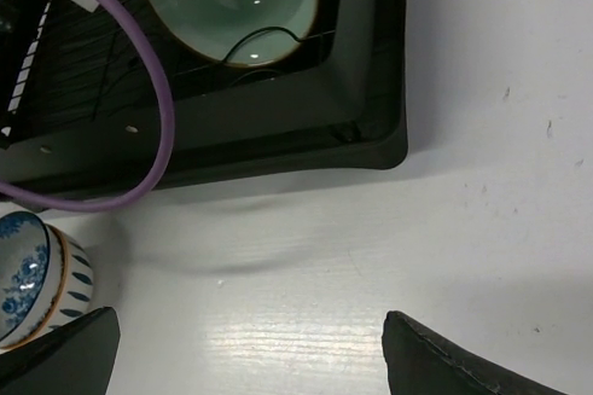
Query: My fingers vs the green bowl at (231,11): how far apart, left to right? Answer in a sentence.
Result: Measured left/right from the fingertips, the green bowl at (231,11) sits 0.021 m to the left.
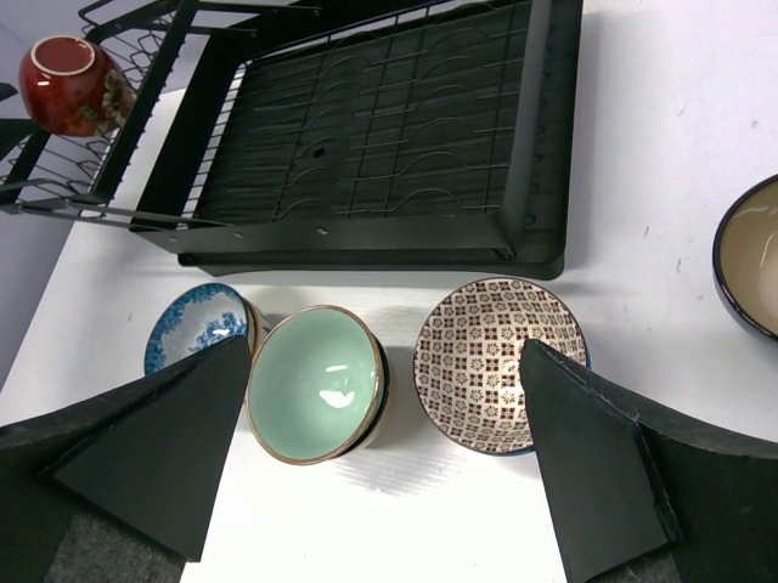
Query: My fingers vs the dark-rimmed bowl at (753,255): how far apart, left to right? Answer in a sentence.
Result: Measured left/right from the fingertips, the dark-rimmed bowl at (753,255) sits 0.239 m to the right.
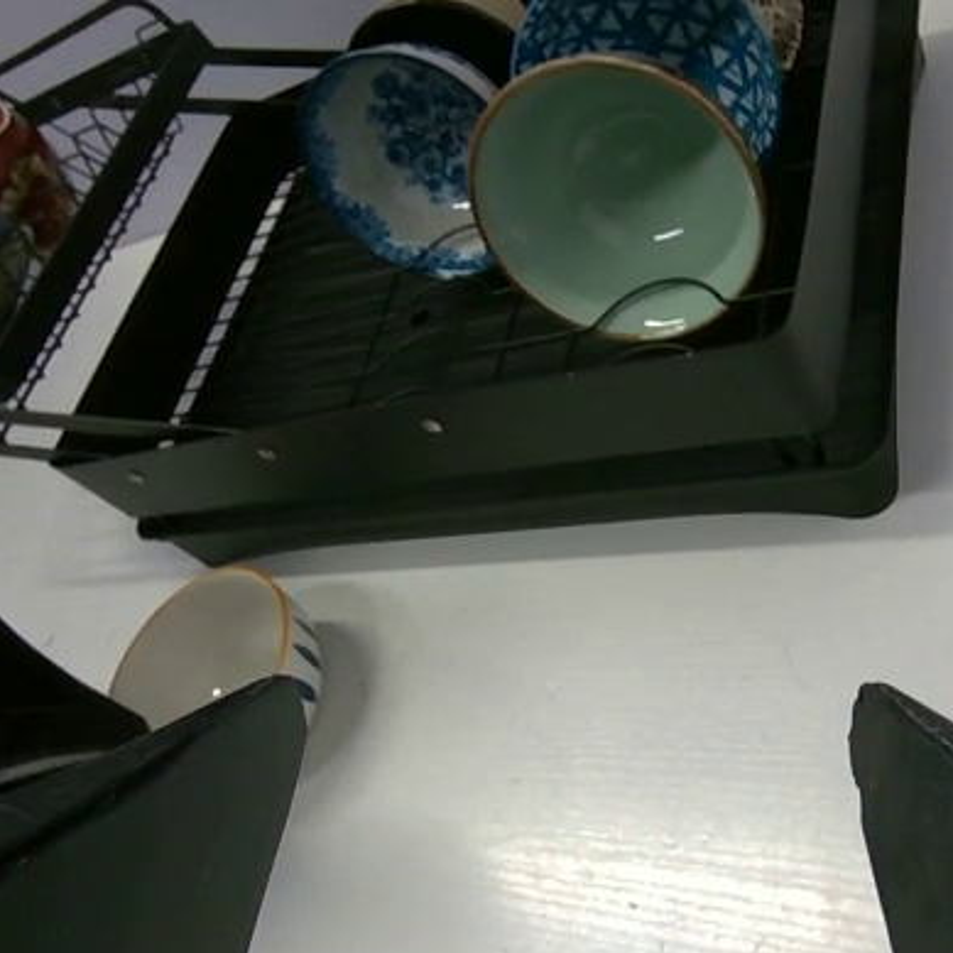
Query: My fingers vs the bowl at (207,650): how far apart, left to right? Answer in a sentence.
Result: Measured left/right from the fingertips, the bowl at (207,650) sits 0.200 m to the left.
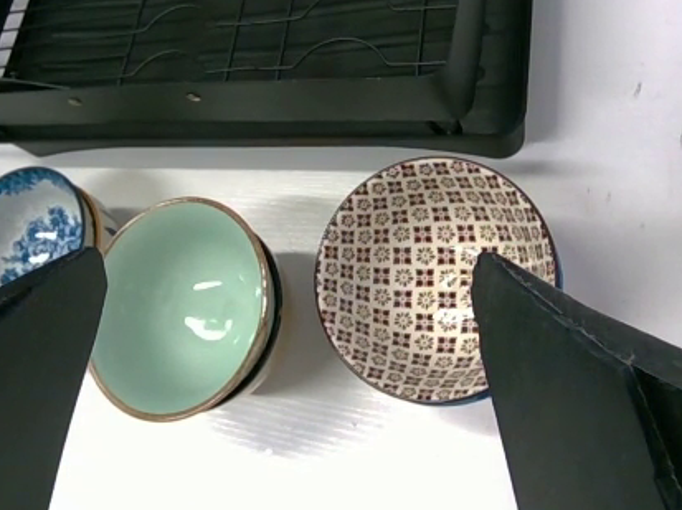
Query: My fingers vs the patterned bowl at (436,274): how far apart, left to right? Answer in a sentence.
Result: Measured left/right from the fingertips, the patterned bowl at (436,274) sits 0.075 m to the right.
